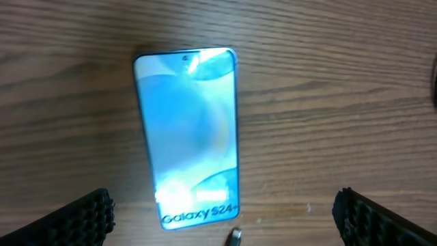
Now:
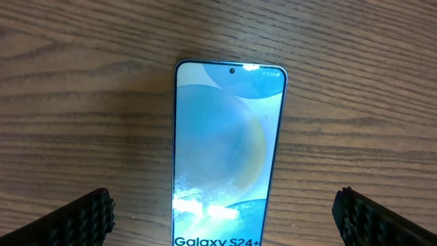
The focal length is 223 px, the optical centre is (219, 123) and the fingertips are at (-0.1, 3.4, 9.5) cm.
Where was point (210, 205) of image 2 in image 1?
[188, 182]
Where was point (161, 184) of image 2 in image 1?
[140, 172]
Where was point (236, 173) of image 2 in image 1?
[206, 150]
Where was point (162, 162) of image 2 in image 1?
[137, 152]
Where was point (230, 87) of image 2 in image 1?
[186, 73]
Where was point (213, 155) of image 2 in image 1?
[183, 136]
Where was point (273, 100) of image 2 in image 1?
[227, 79]
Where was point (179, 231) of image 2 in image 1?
[165, 210]
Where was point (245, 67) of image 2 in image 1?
[196, 53]
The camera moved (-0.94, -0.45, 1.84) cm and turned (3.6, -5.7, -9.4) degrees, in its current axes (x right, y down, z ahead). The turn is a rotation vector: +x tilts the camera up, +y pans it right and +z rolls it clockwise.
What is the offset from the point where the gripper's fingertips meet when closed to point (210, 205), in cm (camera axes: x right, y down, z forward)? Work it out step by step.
In image 1: (188, 182)
Lens distortion: small
Corrected for the turn = (188, 182) rotated by (-3.6, 5.7, 9.4) degrees = (200, 192)
Disparity in y = 192 - 205 = -13 px
Pixels from centre = 192 - 123 = 69 px
Depth = (focal length · move down - pixels from centre · move ahead) / disparity = (223 · (-0.45) - 69 · 1.84) / (-13) = (-100.35 - 126.96) / (-13) = -227.31 / (-13) = 17.5 cm
Right of the camera = (x - centre x) · depth / focal length = (210 - 219) · 17.5 / 223 = -0.7 cm
Down from the camera = (y - centre y) · depth / focal length = (205 - 123) · 17.5 / 223 = 6.4 cm
From the fingertips = (right, down, depth) - fingertips = (-0.7, 6.4, 17.5) - (-0.1, 3.4, 9.5) = (-0.6, 3.0, 8.0) cm
Would the fingertips close on that exact spot? no
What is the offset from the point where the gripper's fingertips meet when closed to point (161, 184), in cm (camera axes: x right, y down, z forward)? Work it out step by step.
In image 1: (140, 172)
Lens distortion: small
Corrected for the turn = (140, 172) rotated by (-3.6, 5.7, 9.4) degrees = (155, 173)
Disparity in y = 173 - 184 = -11 px
Pixels from centre = 173 - 123 = 50 px
Depth = (focal length · move down - pixels from centre · move ahead) / disparity = (223 · (-0.45) - 50 · 1.84) / (-11) = (-100.35 - 92) / (-11) = -192.35 / (-11) = 17.5 cm
Right of the camera = (x - centre x) · depth / focal length = (161 - 219) · 17.5 / 223 = -4.6 cm
Down from the camera = (y - centre y) · depth / focal length = (184 - 123) · 17.5 / 223 = 4.8 cm
From the fingertips = (right, down, depth) - fingertips = (-4.6, 4.8, 17.5) - (-0.1, 3.4, 9.5) = (-4.5, 1.4, 8.0) cm
Would the fingertips close on that exact spot? no
